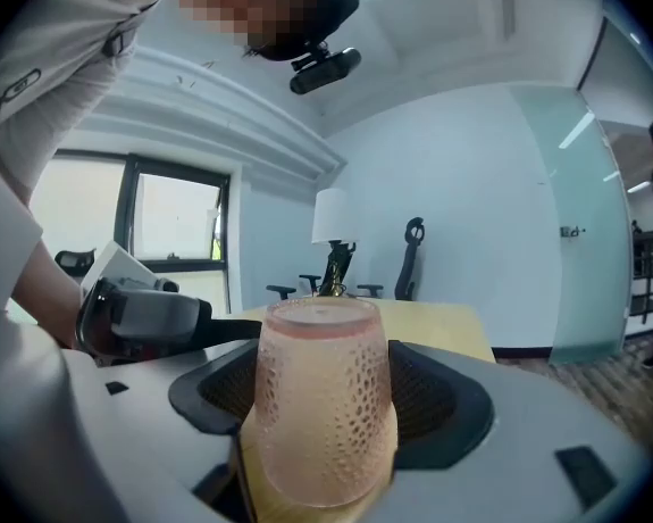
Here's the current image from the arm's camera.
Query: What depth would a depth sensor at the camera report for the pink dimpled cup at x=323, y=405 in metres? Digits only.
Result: 0.06
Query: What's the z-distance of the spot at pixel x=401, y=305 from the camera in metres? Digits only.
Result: 0.50
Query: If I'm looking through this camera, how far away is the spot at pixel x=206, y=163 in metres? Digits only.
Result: 1.17
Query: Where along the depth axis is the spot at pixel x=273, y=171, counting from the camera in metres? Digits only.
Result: 1.59
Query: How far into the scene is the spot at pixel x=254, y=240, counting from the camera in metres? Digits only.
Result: 1.44
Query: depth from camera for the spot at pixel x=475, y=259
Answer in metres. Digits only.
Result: 1.09
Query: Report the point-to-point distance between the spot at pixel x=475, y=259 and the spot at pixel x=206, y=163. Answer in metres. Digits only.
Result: 2.34
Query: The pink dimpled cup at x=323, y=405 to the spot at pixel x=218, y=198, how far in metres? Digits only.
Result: 1.91
